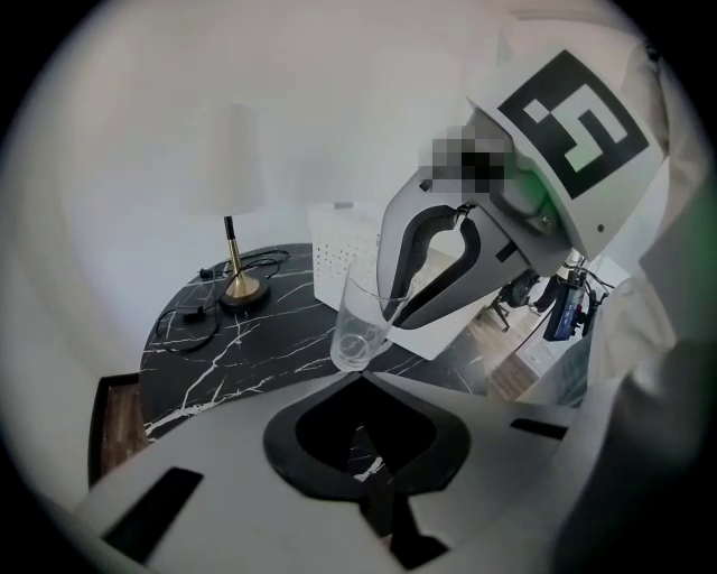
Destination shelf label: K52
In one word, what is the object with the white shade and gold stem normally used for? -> Lighting
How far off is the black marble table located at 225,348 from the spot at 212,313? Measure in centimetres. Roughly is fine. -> The direct distance between the spot at 212,313 and the black marble table located at 225,348 works out to 11 cm.
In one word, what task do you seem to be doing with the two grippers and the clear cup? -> Handover
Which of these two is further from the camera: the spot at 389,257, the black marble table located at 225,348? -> Given the spot at 389,257 and the black marble table located at 225,348, the farther one from the lens is the black marble table located at 225,348.
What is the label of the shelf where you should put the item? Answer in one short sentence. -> The shelf label is K52.
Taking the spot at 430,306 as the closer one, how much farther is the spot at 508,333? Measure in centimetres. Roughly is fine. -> The spot at 508,333 is more remote from the camera than the spot at 430,306 by 135 cm.
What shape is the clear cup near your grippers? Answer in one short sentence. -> It is roughly cylindrical.
